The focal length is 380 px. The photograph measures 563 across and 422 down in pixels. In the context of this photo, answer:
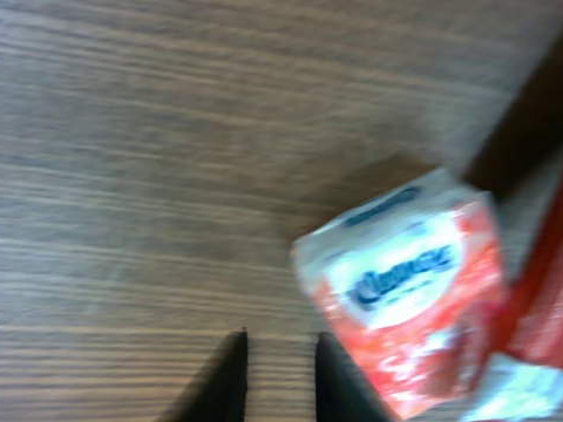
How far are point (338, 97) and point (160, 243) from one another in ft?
0.231

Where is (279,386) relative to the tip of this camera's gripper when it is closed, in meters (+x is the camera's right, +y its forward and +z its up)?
(0.000, 0.059, -0.036)

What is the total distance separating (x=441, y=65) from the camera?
0.104 metres

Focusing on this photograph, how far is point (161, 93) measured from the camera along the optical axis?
10.2 centimetres

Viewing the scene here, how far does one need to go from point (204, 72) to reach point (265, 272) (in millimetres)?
66

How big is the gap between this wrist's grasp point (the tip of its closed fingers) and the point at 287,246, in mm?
38

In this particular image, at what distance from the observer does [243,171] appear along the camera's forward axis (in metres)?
0.113

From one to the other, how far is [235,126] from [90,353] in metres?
0.100

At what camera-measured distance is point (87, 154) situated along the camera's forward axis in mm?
107

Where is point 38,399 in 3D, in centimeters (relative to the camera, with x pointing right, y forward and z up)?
(-9.4, 14.6, -7.3)

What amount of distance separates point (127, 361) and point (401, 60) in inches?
5.44

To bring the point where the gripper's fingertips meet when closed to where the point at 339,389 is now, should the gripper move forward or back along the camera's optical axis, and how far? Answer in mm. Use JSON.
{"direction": "back", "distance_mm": 31}

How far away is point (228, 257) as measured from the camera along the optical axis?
125 mm

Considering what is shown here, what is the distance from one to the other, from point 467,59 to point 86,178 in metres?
0.113

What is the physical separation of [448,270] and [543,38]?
0.069m

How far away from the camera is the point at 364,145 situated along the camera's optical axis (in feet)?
0.370

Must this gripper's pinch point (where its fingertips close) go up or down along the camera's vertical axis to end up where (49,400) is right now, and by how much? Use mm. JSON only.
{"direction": "down", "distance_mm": 39}

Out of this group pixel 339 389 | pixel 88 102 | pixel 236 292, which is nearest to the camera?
pixel 339 389

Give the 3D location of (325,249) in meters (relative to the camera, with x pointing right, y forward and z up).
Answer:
(0.012, 0.107, -0.011)

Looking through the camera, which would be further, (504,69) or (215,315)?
(215,315)

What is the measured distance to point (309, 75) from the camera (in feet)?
0.337

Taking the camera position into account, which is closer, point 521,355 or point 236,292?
point 521,355

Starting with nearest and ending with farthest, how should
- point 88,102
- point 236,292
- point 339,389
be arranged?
point 339,389 → point 88,102 → point 236,292

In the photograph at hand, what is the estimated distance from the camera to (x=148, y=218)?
117 mm

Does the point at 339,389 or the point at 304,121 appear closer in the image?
the point at 339,389

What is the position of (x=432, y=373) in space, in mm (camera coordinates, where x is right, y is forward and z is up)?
(47, 118, -50)

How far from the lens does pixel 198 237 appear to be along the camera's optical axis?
121 millimetres
